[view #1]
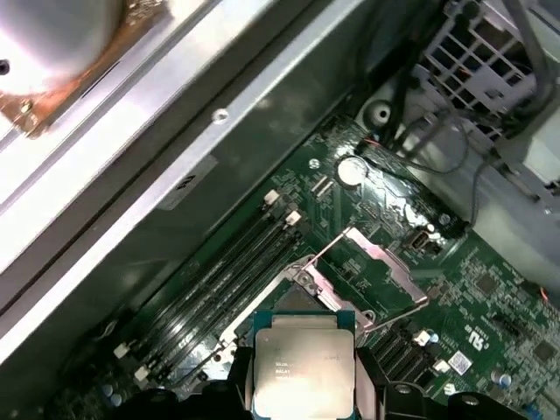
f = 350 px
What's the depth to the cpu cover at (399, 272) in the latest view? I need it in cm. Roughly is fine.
Around 24 cm
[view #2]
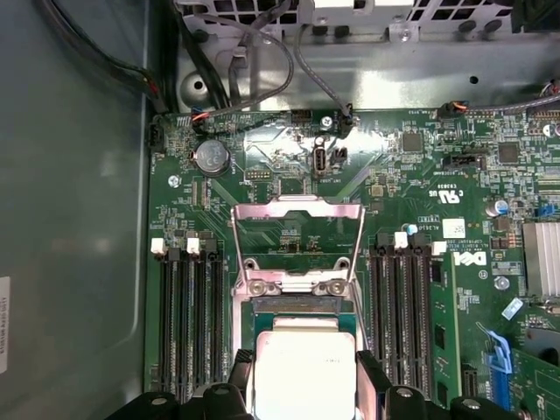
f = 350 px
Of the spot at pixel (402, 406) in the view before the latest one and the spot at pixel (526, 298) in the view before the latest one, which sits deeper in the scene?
The spot at pixel (526, 298) in the view before the latest one
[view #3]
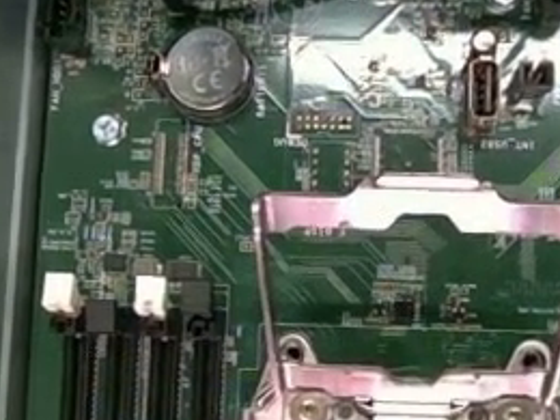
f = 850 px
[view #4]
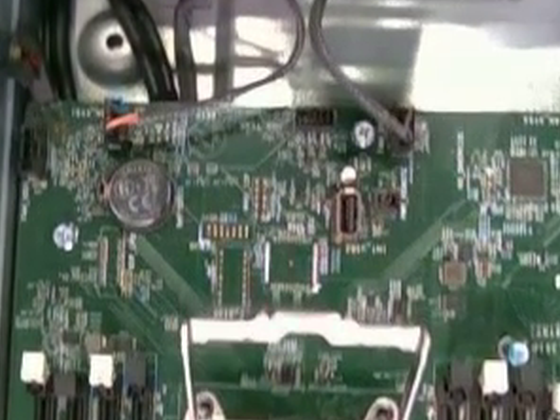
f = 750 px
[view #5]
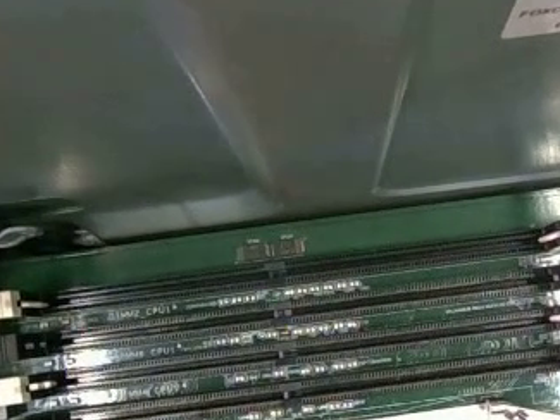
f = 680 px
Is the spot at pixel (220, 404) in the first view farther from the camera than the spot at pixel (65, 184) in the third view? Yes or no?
No
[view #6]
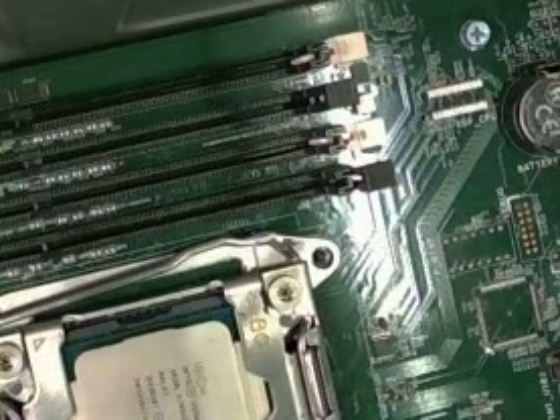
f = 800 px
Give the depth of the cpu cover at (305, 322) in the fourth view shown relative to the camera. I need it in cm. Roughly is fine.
Around 23 cm
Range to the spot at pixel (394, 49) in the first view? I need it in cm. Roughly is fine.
Around 26 cm
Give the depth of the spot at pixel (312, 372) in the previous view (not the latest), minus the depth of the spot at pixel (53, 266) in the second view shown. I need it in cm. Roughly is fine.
4 cm
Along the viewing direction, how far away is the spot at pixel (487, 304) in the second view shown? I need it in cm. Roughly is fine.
Around 20 cm
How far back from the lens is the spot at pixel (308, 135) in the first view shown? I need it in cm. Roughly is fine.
Around 25 cm
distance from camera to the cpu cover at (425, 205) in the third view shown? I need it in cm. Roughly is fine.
Around 14 cm
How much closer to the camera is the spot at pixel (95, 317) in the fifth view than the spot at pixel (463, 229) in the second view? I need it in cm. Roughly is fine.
3 cm
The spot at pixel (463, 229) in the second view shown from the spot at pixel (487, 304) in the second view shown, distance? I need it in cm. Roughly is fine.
Around 5 cm
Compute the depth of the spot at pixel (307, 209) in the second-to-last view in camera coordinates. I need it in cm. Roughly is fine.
Around 17 cm
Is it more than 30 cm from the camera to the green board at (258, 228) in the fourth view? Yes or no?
No
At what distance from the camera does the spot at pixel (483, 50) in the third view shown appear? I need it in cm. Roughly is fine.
Around 19 cm
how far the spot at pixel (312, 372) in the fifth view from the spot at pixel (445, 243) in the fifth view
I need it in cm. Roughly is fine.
Around 5 cm
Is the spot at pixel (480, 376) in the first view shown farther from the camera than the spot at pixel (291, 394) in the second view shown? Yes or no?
Yes
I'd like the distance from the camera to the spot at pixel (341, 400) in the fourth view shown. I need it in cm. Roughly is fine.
Around 23 cm
